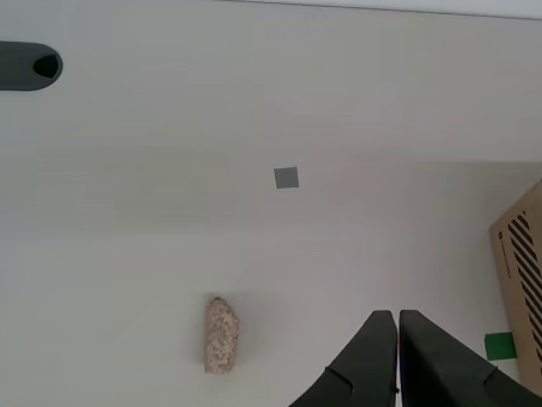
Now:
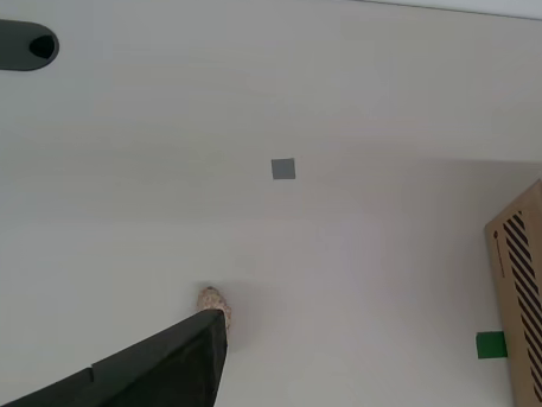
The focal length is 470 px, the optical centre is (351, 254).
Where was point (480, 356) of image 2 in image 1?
[490, 358]
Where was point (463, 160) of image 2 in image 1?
[465, 162]
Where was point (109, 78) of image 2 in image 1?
[112, 94]
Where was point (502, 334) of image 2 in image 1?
[510, 334]
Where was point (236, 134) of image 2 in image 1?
[238, 145]
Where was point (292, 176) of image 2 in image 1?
[295, 184]
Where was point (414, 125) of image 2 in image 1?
[415, 129]
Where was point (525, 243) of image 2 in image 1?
[530, 243]
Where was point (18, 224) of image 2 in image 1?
[26, 242]
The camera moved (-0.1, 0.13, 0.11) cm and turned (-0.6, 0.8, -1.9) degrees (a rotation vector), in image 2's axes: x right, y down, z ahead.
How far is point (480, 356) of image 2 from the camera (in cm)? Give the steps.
Match in image 1: (490, 358)
Lens distortion: small
Without the rotation = (490, 358) rotated by (0.6, -0.8, 1.9) degrees = (479, 357)
Parallax in x = 479 − 480 = -1 px, too small to triangulate
Depth by eye ≈ 43.8 cm
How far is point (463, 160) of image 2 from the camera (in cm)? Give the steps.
Match in image 1: (465, 162)
Lens distortion: small
Without the rotation = (465, 162) rotated by (0.6, -0.8, 1.9) degrees = (461, 161)
Parallax in x = 461 − 463 = -2 px, too small to triangulate
Depth by eye ≈ 51.2 cm
